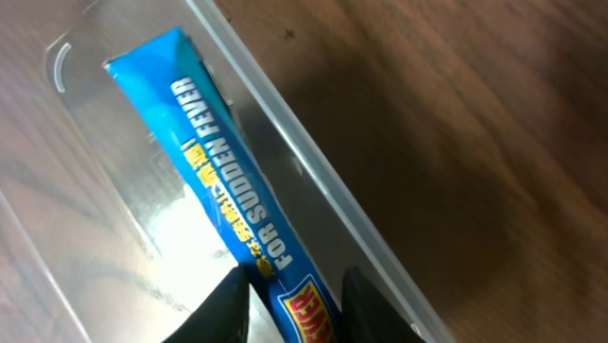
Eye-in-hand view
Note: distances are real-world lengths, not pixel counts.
Give me the direct distance from the point at x=464, y=72 to the point at x=392, y=185.
Answer: Around 2.8 inches.
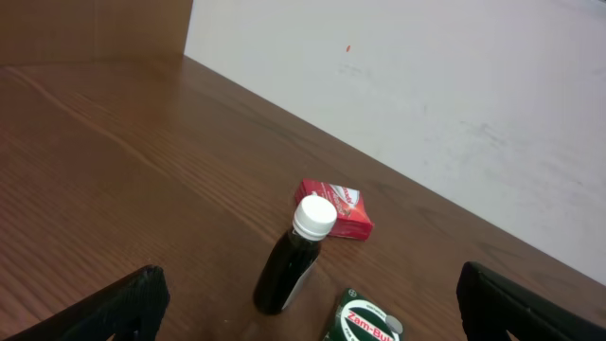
Give me the direct distance from the point at x=336, y=309 to the point at x=376, y=45.
Answer: Around 18.2 inches.
